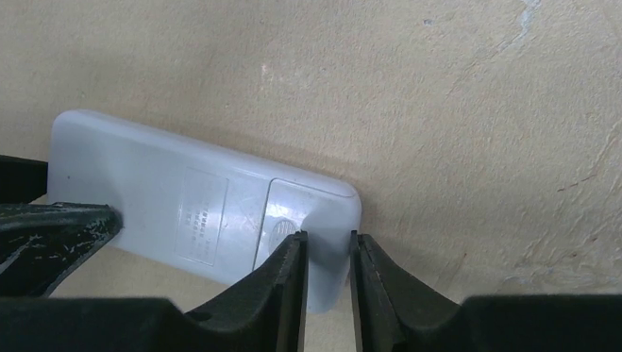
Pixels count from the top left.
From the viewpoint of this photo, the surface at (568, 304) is 3.3 cm away.
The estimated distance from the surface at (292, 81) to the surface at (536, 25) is 9.2 cm.
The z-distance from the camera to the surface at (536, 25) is 13.7 cm.
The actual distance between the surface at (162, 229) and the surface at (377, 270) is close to 10.1 cm.
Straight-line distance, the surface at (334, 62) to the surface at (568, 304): 13.6 cm.
